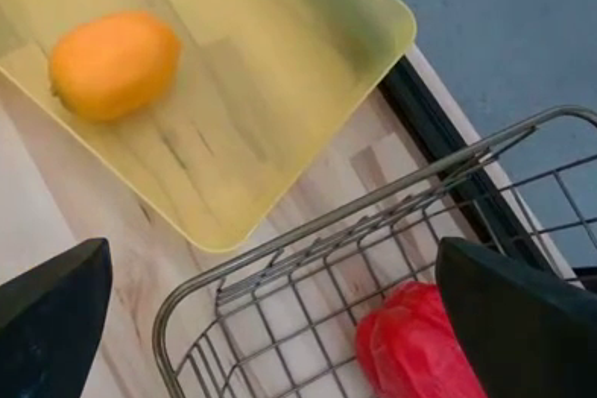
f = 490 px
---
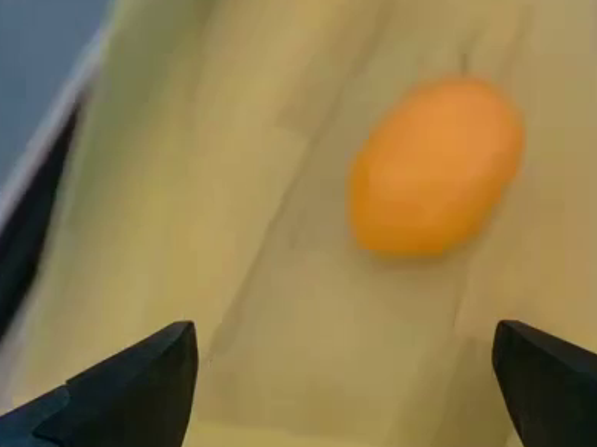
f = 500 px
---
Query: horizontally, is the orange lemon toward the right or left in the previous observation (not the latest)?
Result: left
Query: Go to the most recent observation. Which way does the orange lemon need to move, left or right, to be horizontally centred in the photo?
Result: left
